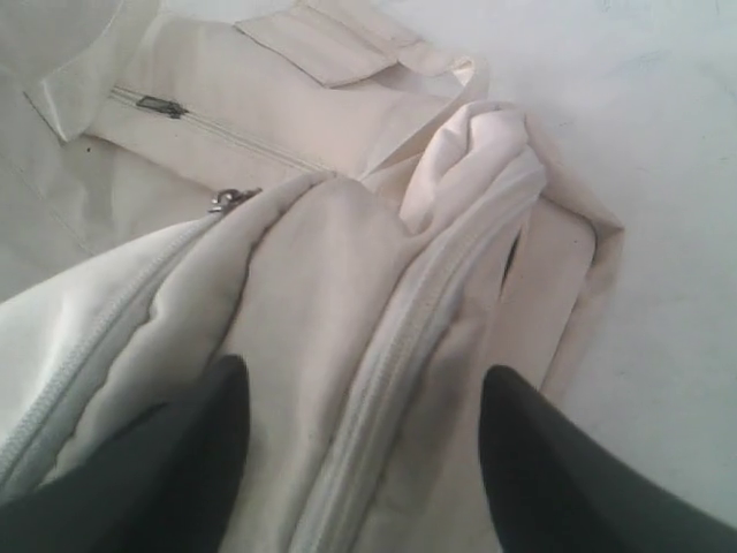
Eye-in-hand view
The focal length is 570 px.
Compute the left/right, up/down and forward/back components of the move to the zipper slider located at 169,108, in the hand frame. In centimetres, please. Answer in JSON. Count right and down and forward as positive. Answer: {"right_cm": -11.8, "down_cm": -3.2, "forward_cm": 25.9}
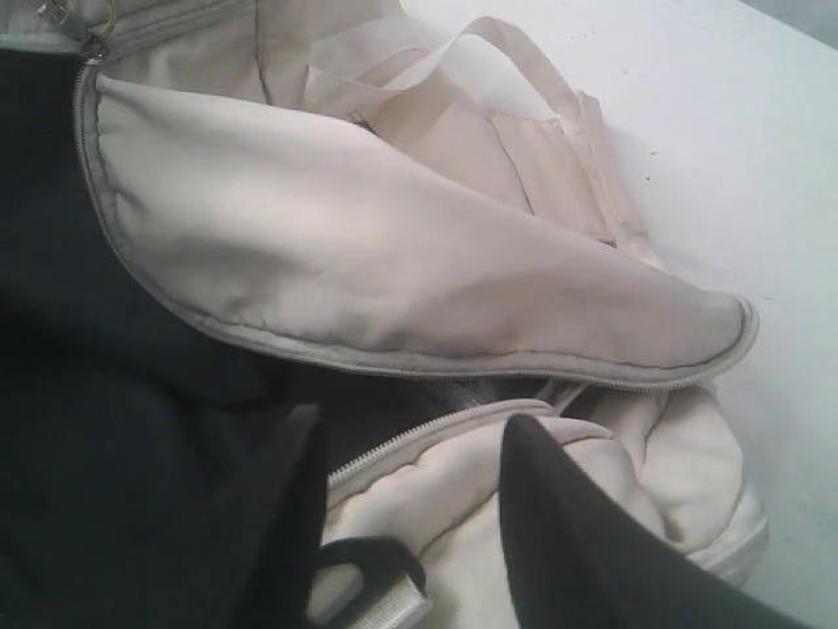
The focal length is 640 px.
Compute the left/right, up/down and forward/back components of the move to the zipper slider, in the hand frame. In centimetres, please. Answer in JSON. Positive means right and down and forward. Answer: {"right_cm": -17.1, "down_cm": -7.9, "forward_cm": 25.4}
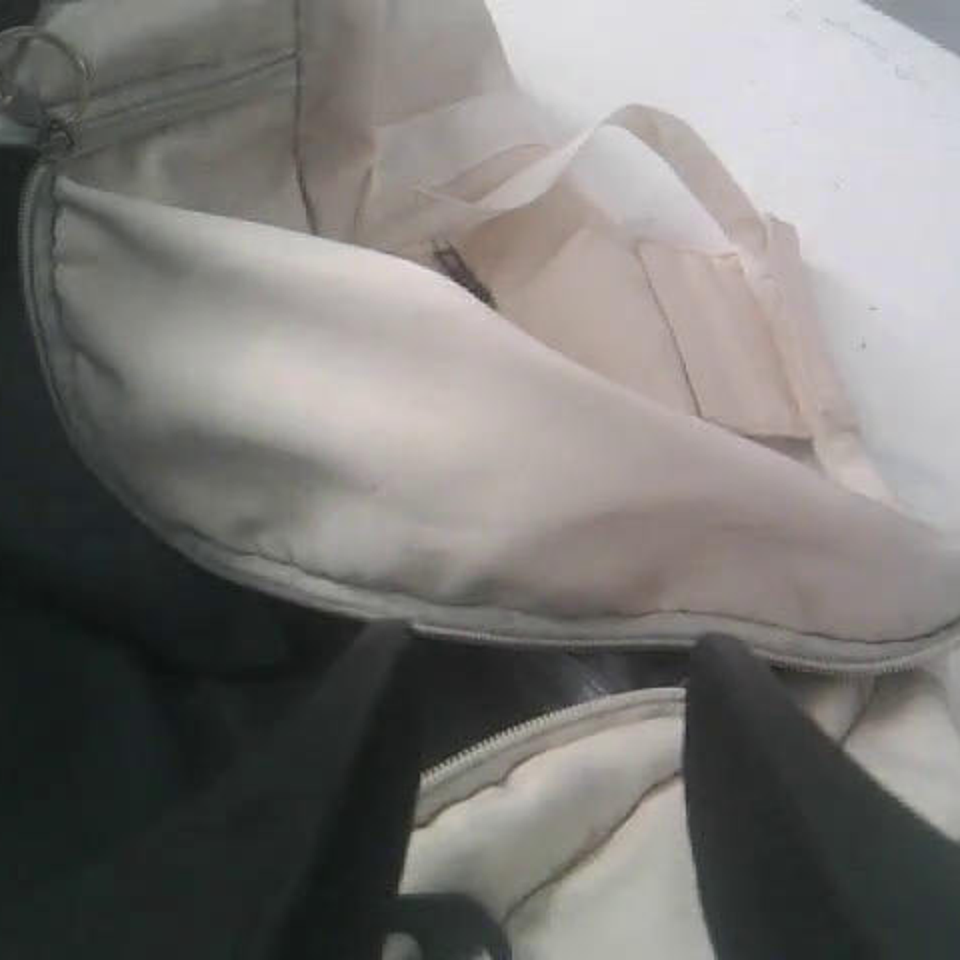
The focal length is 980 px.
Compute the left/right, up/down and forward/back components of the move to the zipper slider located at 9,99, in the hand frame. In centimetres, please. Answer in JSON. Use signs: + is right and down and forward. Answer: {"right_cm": -18.2, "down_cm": -6.2, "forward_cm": 25.4}
